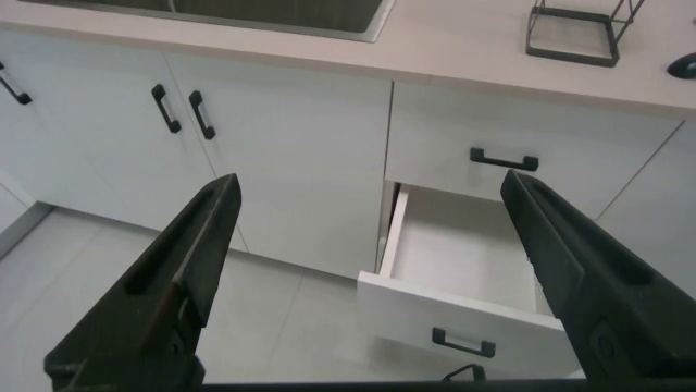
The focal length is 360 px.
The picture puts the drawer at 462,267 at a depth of 780 millimeters.
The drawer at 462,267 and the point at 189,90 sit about 651 millimeters from each other.
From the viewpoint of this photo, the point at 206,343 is 1029 millimeters away.
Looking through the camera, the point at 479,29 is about 587 millimeters away.
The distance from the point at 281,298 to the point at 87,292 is 619 millimeters.
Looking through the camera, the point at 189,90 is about 641 millimeters away.
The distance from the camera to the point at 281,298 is 1113 millimeters.
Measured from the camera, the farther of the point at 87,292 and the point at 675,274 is the point at 87,292.
